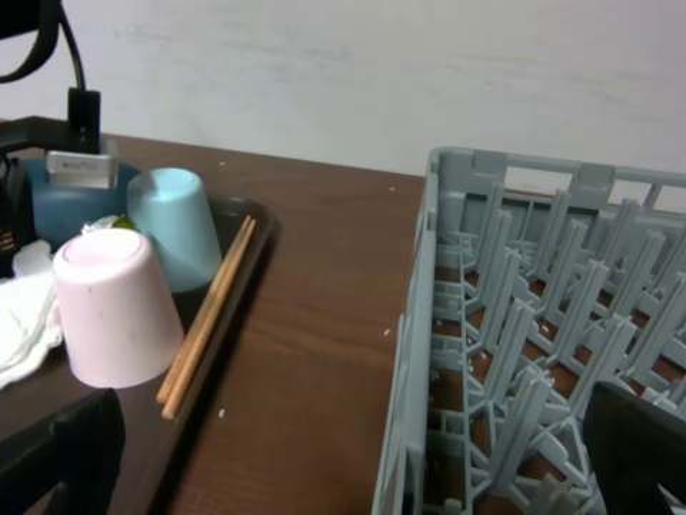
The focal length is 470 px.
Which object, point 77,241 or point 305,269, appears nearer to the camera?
point 77,241

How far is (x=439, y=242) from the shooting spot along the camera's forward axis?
42.9cm

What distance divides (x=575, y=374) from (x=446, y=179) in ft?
0.620

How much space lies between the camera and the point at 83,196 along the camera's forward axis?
17.55 inches

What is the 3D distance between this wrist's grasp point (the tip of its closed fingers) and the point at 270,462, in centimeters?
19.6

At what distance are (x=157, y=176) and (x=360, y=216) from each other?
8.72 inches

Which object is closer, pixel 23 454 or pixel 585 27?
pixel 23 454

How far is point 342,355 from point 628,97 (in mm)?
436

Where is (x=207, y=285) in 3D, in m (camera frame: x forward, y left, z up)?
(0.390, 0.113, -0.023)

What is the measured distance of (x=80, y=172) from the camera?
0.980 ft

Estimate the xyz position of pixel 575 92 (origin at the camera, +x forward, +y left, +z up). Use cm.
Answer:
(51.4, -26.2, 18.6)

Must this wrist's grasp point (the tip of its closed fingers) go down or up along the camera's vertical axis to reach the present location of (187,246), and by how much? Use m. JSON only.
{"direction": "up", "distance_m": 0.043}

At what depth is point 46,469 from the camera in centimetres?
7.5

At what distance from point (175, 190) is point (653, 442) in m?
0.339

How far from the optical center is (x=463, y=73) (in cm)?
53.2

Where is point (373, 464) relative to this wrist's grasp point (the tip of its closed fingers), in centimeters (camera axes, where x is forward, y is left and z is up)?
(17.4, -1.7, -8.6)

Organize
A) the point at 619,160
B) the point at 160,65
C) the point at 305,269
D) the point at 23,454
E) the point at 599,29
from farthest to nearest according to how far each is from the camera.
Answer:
the point at 160,65, the point at 619,160, the point at 599,29, the point at 305,269, the point at 23,454

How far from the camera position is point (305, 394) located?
1.013 feet

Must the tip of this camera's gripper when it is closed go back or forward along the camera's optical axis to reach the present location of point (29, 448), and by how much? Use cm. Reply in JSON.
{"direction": "back", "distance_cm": 2.1}

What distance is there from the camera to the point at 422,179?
0.600 metres

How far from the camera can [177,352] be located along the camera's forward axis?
32.2cm

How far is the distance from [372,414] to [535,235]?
0.229 meters

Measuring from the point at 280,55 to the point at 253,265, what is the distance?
0.300 metres

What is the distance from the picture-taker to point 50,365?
1.028ft

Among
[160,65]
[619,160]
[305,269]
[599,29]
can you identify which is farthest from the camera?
[160,65]

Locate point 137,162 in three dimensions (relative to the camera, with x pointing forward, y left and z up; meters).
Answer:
(0.606, 0.267, 0.124)

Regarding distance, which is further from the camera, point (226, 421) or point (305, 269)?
point (305, 269)
